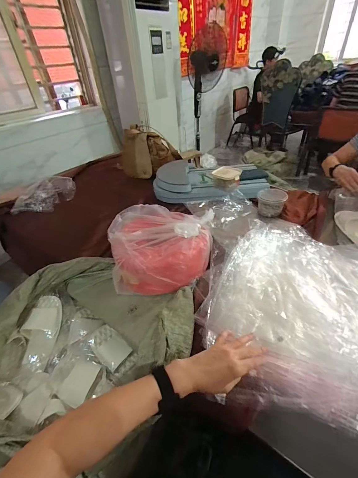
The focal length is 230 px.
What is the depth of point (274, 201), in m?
0.914
